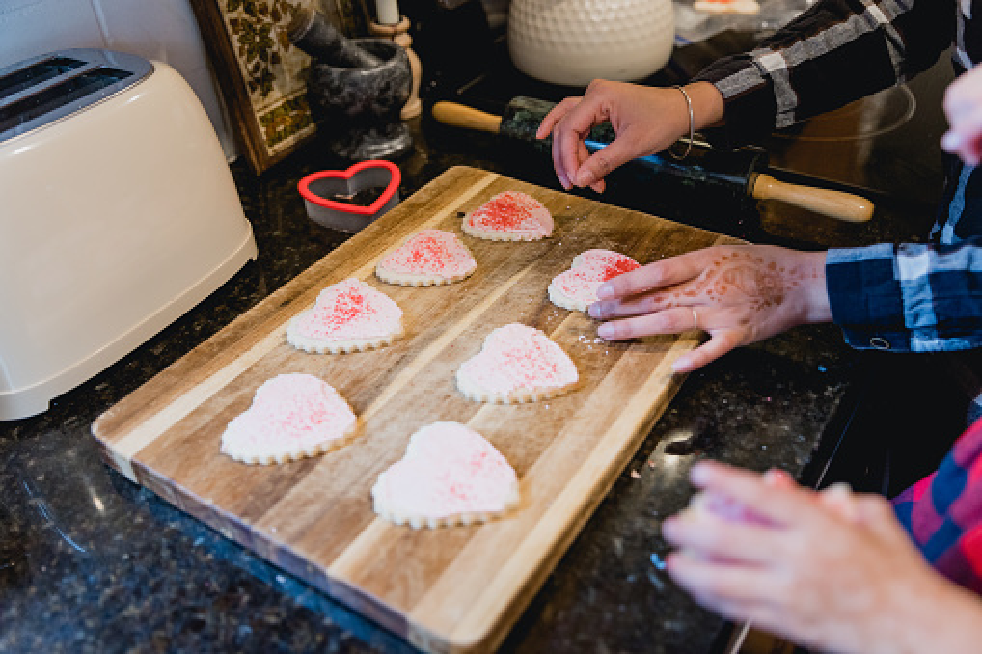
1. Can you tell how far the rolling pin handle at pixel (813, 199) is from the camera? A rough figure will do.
It's 88 centimetres away.
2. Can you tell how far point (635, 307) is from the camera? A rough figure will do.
It's 82 centimetres away.
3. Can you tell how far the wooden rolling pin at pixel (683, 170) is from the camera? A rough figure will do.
It's 93 centimetres away.
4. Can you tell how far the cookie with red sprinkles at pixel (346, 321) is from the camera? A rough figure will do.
It's 81 centimetres away.
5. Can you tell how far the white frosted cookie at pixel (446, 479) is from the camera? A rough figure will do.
It's 70 centimetres away.
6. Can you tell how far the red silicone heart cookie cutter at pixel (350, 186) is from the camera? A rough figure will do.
It's 100 centimetres away.
